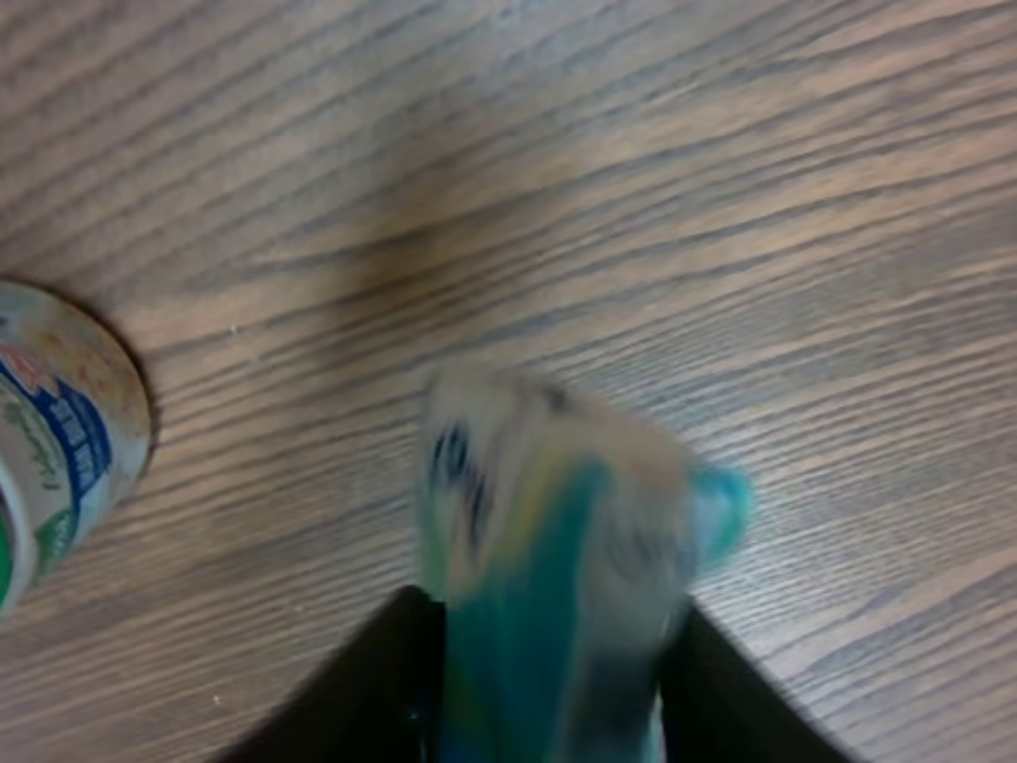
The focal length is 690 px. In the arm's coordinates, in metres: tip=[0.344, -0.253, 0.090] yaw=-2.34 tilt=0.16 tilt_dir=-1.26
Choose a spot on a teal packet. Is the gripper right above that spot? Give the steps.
Teal packet: pixel (545, 607)
Where the gripper would land: (537, 627)
Gap right in the image ~ 0.000 m
Gap up in the image ~ 0.008 m
Image right, in the arm's axes = (cos(yaw), sin(yaw)) = (cos(-2.34), sin(-2.34)) = (-0.696, -0.718)
Image up, in the arm's axes = (-sin(yaw), cos(yaw)) = (0.718, -0.696)
Move = gap right * image right + gap up * image up = 0.000 * (-0.696, -0.718) + 0.008 * (0.718, -0.696) = (0.006, -0.006) m
Goal = tip + move = (0.344, -0.253) + (0.006, -0.006) = (0.350, -0.259) m
Length of the move = sqrt(0.006**2 + (-0.006)**2) = 0.008 m
Lined up (within 0.02 m)? 0.008 < 0.02, so yes
